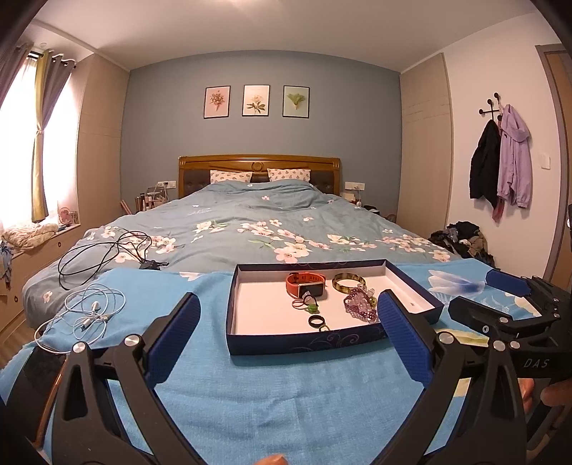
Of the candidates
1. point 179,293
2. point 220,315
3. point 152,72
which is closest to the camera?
point 220,315

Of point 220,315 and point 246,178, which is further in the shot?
point 246,178

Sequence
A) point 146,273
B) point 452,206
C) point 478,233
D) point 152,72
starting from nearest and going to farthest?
point 146,273 → point 478,233 → point 452,206 → point 152,72

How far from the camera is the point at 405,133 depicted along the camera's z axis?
2265 millimetres

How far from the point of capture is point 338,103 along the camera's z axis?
7.241 ft

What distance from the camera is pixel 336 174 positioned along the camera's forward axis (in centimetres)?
234.1

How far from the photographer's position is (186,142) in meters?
2.176

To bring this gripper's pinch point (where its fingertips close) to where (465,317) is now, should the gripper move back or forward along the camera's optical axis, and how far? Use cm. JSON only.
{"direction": "back", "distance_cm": 2.4}

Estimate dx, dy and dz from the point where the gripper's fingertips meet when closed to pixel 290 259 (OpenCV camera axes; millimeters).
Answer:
(4, 47, 494)

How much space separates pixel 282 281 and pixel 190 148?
235.3cm

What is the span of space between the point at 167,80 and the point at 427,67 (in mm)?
3048

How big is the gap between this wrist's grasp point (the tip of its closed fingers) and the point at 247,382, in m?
0.130

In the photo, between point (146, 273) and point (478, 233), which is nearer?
point (146, 273)

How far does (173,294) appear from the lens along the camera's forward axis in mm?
311

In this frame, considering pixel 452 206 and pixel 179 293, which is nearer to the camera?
pixel 179 293

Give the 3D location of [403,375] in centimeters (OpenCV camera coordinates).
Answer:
(12.5, 15.7, 17.7)

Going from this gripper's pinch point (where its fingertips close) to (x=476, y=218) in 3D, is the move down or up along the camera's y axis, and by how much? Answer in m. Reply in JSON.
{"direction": "up", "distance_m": 0.134}

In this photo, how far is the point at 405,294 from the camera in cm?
34.1

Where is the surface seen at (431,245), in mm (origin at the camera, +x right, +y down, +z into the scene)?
(673, 68, 879)

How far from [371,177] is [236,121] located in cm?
170.0

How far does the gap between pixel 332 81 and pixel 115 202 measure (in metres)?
3.037

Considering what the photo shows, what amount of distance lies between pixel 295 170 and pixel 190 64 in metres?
1.917

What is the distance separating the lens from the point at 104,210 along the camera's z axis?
74.75 inches

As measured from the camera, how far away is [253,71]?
2.024m

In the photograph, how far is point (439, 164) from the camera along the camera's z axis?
176.4cm

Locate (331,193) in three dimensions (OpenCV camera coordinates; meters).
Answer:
(0.475, -0.410, 2.369)

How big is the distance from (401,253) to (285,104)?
209.6 centimetres
